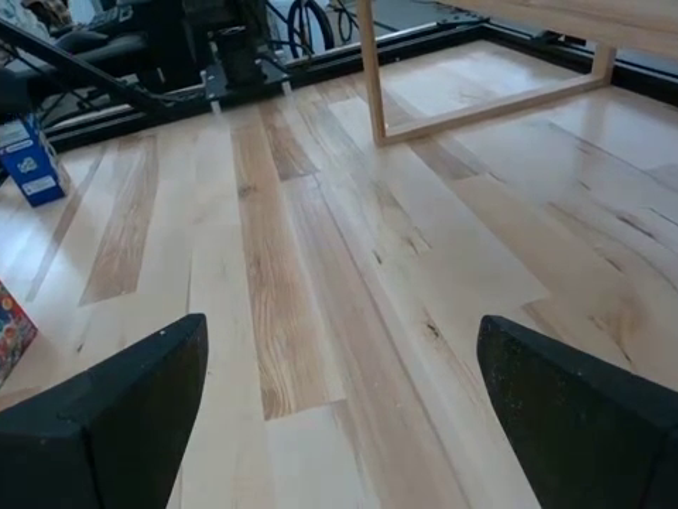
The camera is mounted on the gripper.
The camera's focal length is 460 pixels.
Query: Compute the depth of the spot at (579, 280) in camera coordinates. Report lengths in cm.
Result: The depth is 28.7 centimetres.
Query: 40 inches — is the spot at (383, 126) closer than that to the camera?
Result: yes
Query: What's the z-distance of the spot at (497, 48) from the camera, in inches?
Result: Roughly 26.1 inches from the viewpoint.
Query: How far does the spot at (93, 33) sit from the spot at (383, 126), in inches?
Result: They're about 33.3 inches apart.
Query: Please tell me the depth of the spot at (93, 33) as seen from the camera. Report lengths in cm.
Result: It's about 97.0 centimetres away.
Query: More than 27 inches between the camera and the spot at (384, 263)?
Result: no
